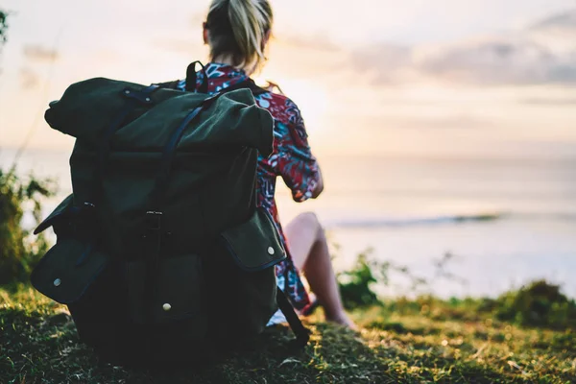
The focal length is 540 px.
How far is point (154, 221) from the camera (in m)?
1.878
